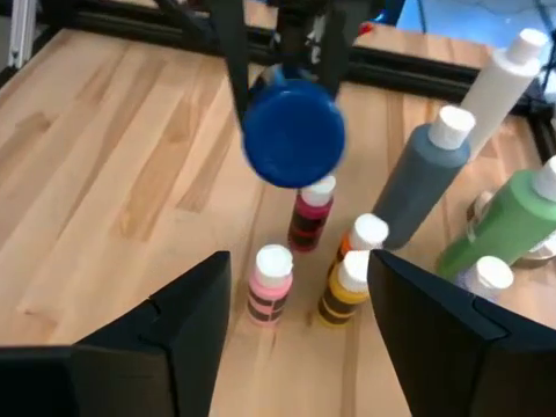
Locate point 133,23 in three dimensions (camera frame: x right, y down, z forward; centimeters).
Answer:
(-22.5, -28.9, 57.9)

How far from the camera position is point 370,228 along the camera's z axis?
295 millimetres

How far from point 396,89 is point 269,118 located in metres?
0.510

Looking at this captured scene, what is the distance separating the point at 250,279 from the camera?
11.42 inches

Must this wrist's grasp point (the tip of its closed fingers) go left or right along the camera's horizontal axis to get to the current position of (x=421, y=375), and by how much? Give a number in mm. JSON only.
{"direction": "right", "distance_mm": 22}

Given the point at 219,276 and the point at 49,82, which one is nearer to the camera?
the point at 219,276

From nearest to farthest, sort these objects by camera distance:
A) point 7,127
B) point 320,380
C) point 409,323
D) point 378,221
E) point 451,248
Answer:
point 409,323, point 378,221, point 320,380, point 451,248, point 7,127

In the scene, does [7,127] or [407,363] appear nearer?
[407,363]

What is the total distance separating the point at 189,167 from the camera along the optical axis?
0.443m

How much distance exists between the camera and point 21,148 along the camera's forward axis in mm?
434

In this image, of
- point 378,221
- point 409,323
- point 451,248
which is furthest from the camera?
point 451,248

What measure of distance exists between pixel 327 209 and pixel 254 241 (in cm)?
9.6

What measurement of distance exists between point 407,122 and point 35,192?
47.3 centimetres

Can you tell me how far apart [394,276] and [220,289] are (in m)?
0.041

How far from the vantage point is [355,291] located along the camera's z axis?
0.947ft

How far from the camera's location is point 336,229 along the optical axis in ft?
1.349

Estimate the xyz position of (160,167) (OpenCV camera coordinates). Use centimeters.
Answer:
(-13.7, -4.8, 43.8)

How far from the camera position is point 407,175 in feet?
1.054

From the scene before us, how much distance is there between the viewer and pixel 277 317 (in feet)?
1.085

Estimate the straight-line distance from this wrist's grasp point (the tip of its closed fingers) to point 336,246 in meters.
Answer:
0.295

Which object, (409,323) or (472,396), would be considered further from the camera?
(409,323)

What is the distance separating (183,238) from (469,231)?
273 millimetres

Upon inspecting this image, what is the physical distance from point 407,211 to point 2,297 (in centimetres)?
37.5

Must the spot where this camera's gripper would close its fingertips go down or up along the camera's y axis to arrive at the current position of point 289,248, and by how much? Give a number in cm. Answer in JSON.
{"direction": "down", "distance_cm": 2.4}

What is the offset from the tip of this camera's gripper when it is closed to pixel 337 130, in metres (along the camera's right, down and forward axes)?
(0.009, -0.042, 0.006)

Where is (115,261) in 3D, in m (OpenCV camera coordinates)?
(-0.159, 0.051, 0.365)

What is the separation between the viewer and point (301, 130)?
0.377 feet
